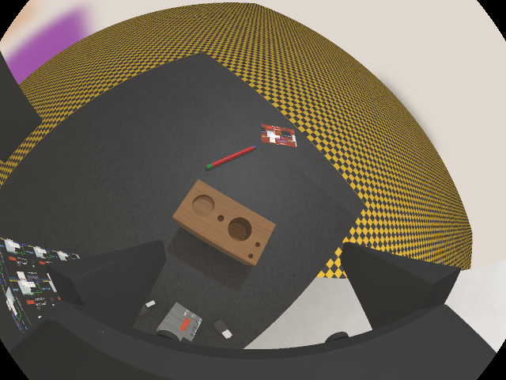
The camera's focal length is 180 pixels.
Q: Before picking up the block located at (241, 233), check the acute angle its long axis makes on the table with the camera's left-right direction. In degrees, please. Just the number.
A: 27
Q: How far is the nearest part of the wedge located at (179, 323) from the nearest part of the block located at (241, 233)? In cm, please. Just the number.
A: 11.6
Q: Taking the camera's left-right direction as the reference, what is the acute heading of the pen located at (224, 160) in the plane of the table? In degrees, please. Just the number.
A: 33
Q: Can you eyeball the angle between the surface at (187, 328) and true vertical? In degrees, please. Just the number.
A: 34
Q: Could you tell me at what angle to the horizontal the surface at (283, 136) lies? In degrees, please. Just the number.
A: 0
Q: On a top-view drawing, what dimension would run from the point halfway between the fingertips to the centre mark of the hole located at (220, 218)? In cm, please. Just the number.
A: 5.4
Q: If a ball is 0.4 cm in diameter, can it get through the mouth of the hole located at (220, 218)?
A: Yes.
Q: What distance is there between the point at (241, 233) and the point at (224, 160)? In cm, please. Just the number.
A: 14.8
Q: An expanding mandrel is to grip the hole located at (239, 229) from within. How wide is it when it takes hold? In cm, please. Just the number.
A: 3.3
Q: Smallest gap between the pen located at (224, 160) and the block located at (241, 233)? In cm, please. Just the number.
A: 5.3
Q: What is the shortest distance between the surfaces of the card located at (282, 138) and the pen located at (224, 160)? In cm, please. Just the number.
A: 2.0
